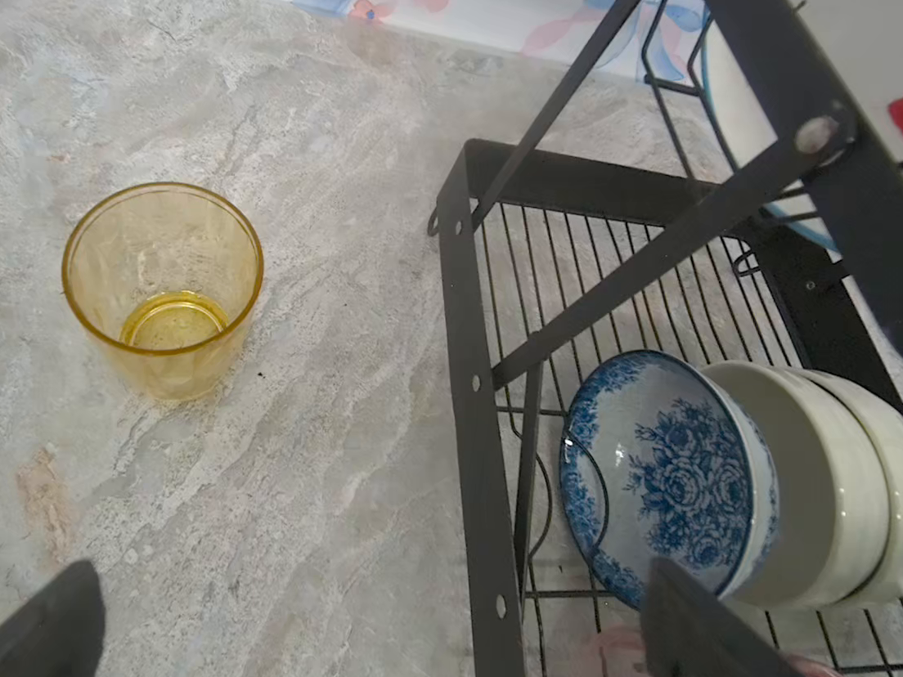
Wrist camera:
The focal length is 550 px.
Prompt: A person stands across from the camera looking straight at it. To that person, is the strut seen at 662,255 on the left or right side of the amber tumbler seen at 161,288?
Response: left

Prompt: Leave the leftmost of the two items and take the other. Which one gets taken, the amber tumbler seen at 161,288 or the strut seen at 662,255?
Response: the strut

